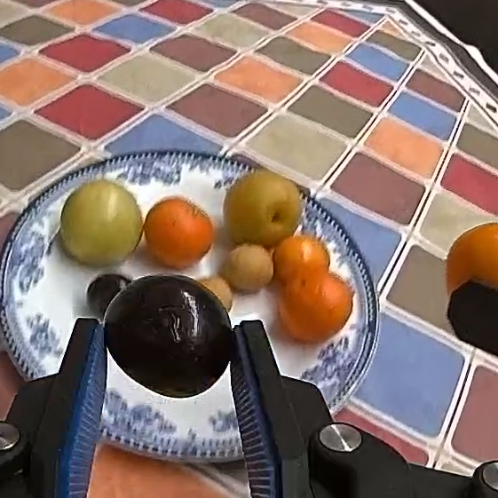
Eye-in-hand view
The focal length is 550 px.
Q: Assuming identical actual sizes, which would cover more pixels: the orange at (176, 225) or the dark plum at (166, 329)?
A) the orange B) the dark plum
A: B) the dark plum
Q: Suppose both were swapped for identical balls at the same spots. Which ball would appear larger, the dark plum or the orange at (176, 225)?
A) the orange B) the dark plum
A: B) the dark plum
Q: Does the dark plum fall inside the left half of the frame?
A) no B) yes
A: B) yes
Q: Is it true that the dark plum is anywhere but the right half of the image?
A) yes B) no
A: A) yes
